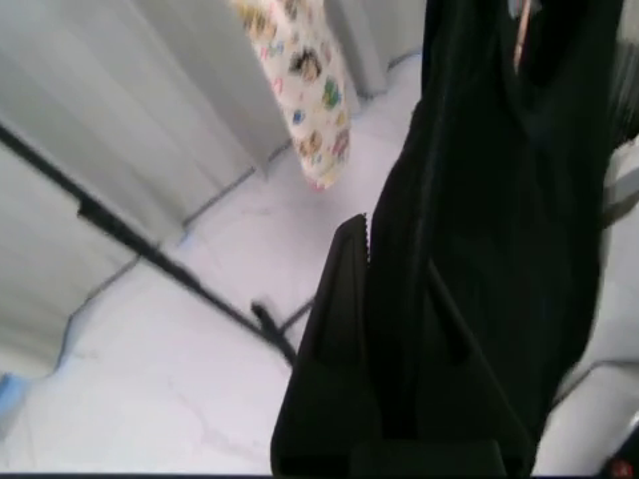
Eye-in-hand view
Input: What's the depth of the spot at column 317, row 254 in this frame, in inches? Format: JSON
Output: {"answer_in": 53.7}
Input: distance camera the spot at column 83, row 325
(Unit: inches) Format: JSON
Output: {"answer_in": 59.4}
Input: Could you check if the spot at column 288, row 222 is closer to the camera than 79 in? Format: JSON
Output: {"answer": true}
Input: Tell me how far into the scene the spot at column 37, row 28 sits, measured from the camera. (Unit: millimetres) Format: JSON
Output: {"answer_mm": 1003}
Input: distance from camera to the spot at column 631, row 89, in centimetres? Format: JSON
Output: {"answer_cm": 105.5}
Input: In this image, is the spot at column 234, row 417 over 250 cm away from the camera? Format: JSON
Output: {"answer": false}
